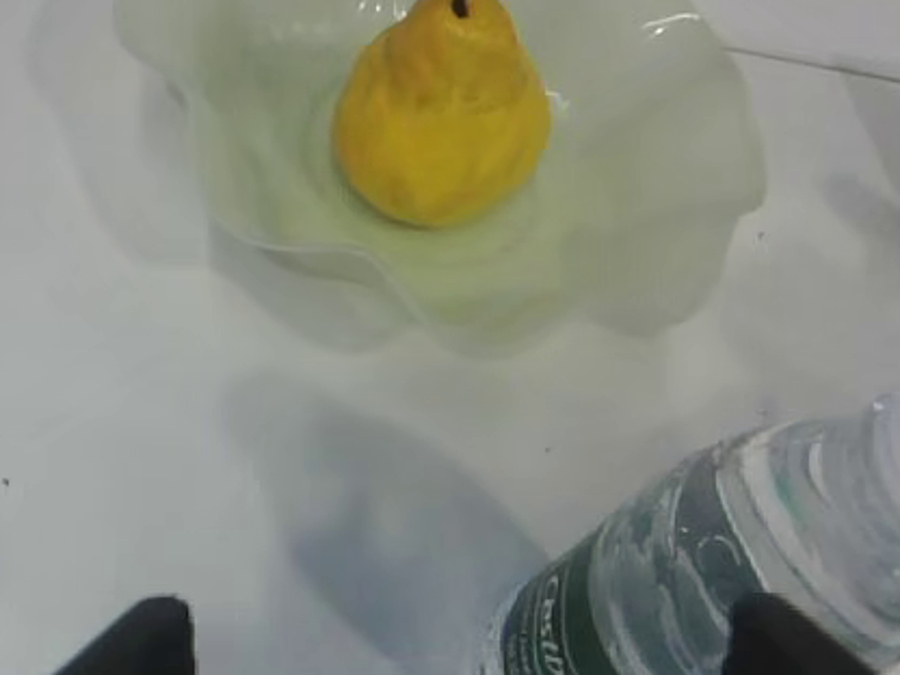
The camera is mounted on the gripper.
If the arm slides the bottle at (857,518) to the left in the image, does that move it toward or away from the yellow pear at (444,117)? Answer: Toward.
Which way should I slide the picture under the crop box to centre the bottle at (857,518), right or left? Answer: Left.
